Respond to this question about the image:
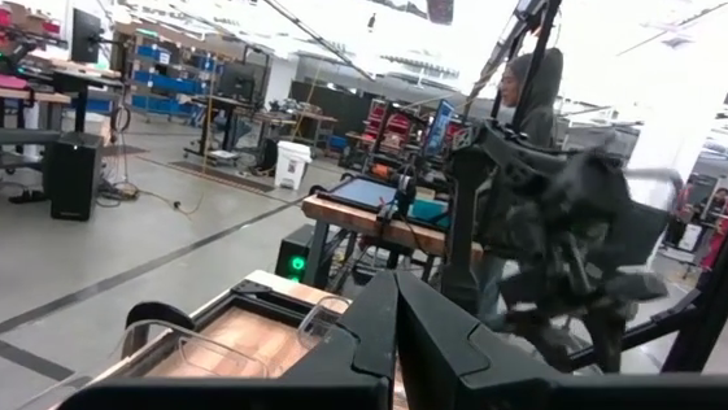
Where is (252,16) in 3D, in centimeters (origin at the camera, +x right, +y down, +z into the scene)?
(-143.8, -242.7, 544.2)

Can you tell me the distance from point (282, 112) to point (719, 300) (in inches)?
216.27

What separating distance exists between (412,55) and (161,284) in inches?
160.01

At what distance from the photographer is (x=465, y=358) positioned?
0.204 ft

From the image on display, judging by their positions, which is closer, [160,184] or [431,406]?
[431,406]

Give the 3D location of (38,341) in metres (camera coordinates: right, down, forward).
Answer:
(-1.434, 0.603, 1.791)

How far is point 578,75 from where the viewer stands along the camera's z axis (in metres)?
4.89

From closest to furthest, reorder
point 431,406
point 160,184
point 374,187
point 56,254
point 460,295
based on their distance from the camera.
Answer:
point 431,406 → point 460,295 → point 374,187 → point 56,254 → point 160,184

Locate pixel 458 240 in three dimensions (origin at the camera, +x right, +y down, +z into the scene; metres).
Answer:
(0.163, 0.062, 0.724)

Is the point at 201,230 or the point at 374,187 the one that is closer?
the point at 374,187

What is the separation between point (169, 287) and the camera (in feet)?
8.28

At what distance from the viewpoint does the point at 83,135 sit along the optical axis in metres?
3.40

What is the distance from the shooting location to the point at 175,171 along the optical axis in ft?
17.03

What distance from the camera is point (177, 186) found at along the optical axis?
15.147 feet

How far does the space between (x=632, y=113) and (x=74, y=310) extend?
5.50 meters

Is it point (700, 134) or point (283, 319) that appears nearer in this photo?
point (283, 319)

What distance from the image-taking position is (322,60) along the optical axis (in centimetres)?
551.7

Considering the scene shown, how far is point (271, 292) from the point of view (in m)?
0.81

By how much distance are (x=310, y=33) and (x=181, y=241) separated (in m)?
3.33

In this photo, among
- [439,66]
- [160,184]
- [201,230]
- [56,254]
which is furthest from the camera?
[439,66]

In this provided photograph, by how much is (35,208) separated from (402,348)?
4005 mm

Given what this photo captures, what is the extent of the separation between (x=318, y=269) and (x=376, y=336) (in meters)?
1.97

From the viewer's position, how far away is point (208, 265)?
2.95 m
